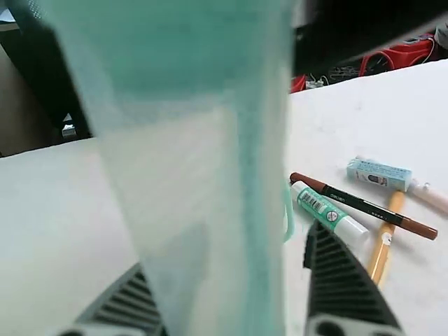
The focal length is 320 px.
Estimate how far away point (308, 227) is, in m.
0.265
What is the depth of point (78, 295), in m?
0.236
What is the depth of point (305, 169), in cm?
32.2
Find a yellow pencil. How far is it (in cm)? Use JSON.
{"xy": [384, 241], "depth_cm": 24.4}
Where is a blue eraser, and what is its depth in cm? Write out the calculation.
Position in the image: (378, 174)
Edge pixels: (376, 183), (381, 164)
Apparent size = √((381 − 376)² + (183 − 164)²) = 20 px
Actual size ≈ 1.9 cm
Depth = focal length × actual size / apparent size = 320 × 1.9 / 20 = 30.4 cm
